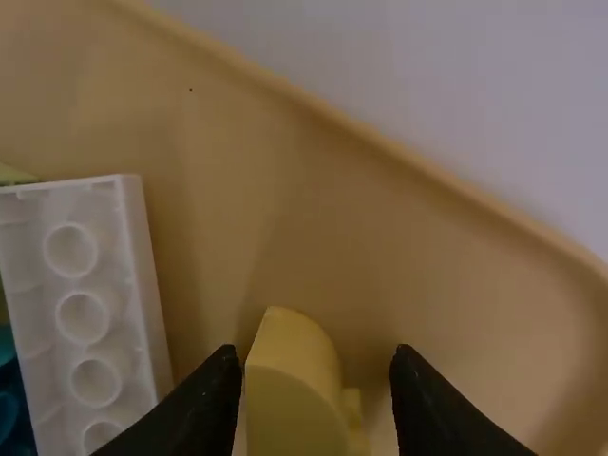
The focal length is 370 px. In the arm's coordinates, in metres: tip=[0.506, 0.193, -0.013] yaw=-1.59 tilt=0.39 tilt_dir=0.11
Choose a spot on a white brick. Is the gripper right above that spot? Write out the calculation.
White brick: at (142, 285)
Spot straight below the gripper: (313, 366)
Error right in the picture ≈ -0.038 m
Error up in the picture ≈ 0.023 m
Picture right, in the arm's axes = (cos(yaw), sin(yaw)) = (cos(-1.59), sin(-1.59)) = (-0.019, -1.000)
Picture up, in the arm's axes = (-sin(yaw), cos(yaw)) = (1.000, -0.019)
Move = error right × picture right + error up × picture up = -0.038 × (-0.019, -1.000) + 0.023 × (1.000, -0.019) = (0.024, 0.038) m
Goal = tip + move = (0.506, 0.193) + (0.024, 0.038) = (0.530, 0.231) m
Length of the move = √(0.024² + 0.038²) = 0.045 m
Lined up (within 0.02 m)? 0.045 ≥ 0.02, so no
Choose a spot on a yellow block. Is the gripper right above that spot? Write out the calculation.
Yellow block: at (296, 380)
Spot straight below the gripper: (313, 366)
Error right in the picture ≈ -0.002 m
Error up in the picture ≈ 0.007 m (measured in the arm's xy plane; from this camera angle, the point appears below the landing spot)
Picture right, in the arm's axes = (cos(yaw), sin(yaw)) = (cos(-1.59), sin(-1.59)) = (-0.019, -1.000)
Picture up, in the arm's axes = (-sin(yaw), cos(yaw)) = (1.000, -0.019)
Move = error right × picture right + error up × picture up = -0.002 × (-0.019, -1.000) + 0.007 × (1.000, -0.019) = (0.007, 0.002) m
Goal = tip + move = (0.506, 0.193) + (0.007, 0.002) = (0.513, 0.195) m
Length of the move = √(0.007² + 0.002²) = 0.007 m
Lined up (within 0.02 m)? 0.007 < 0.02, so yes
